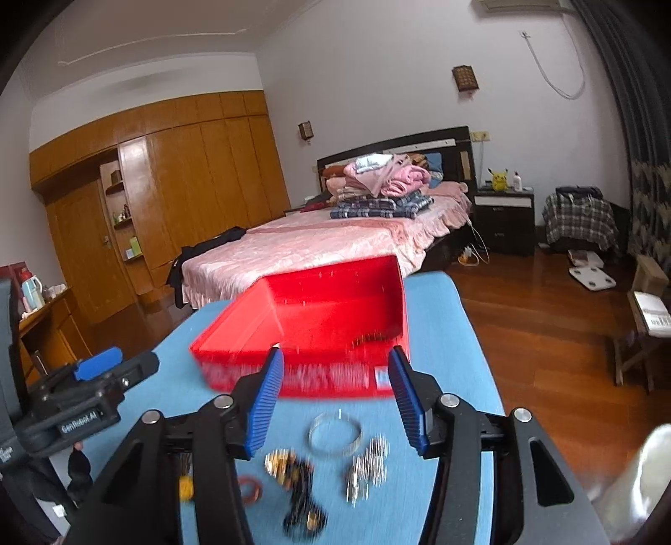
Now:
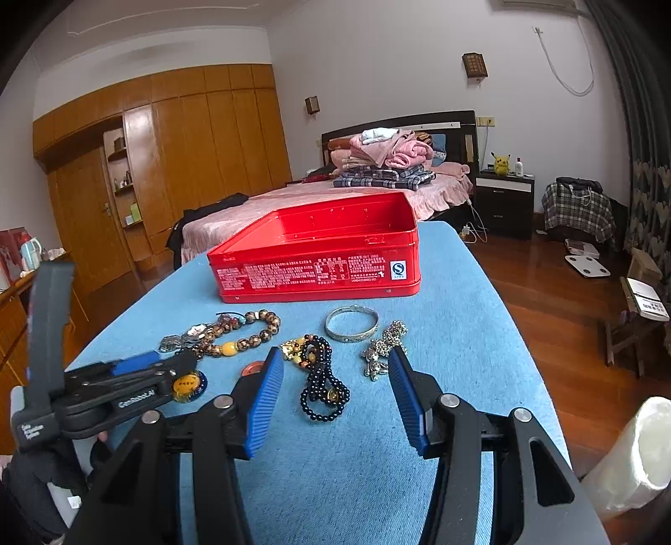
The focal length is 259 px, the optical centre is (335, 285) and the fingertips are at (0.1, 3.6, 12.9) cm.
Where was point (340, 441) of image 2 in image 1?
out of view
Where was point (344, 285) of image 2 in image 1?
[329, 388]
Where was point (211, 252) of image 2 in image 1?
[193, 346]
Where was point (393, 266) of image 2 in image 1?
[377, 371]
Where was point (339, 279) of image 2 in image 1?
[322, 384]
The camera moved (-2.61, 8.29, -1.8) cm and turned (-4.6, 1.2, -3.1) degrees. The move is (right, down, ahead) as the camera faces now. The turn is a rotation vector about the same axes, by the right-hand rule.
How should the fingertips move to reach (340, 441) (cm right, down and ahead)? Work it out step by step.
Same point in image 1: out of view, so can't triangulate
Depth ~ 13.1 cm
Right of the camera ~ 0.3 cm
Down from the camera ~ 9.1 cm
Offset = (right, down, depth) - fingertips = (0.3, 9.1, 13.1) - (0.1, 3.6, 12.9) = (0.2, 5.5, 0.2) cm
If I closed now, would that point be between the fingertips? no
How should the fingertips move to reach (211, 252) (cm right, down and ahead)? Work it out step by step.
Same point in image 1: (193, 346)
Lens distortion: too large to triangulate
Depth ~ 29.9 cm
Right of the camera ~ -15.7 cm
Down from the camera ~ -4.3 cm
Offset = (right, down, depth) - fingertips = (-15.7, -4.3, 29.9) - (0.1, 3.6, 12.9) = (-15.8, -7.9, 17.0) cm
If I closed now, would that point be between the fingertips? no
